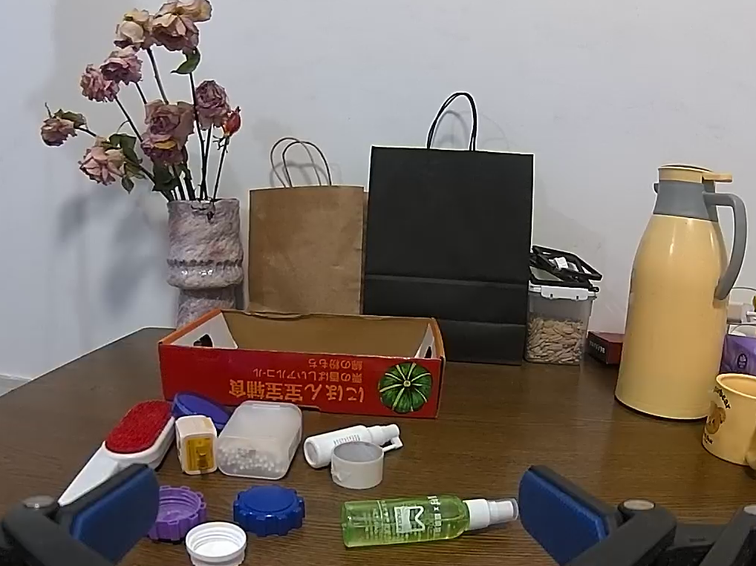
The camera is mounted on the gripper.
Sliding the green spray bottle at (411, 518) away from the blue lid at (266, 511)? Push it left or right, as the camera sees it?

right

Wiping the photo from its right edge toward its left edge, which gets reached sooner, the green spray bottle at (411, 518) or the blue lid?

the green spray bottle

